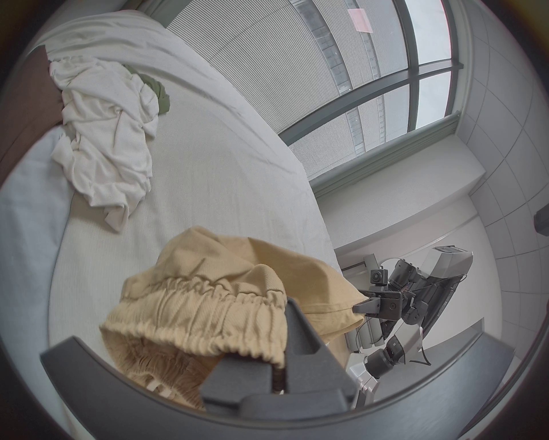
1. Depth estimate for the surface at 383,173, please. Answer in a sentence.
It's 174.3 cm away.
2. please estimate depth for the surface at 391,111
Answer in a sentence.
I'd estimate 109.7 cm.
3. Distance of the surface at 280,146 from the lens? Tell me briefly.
Looks like 101.7 cm.
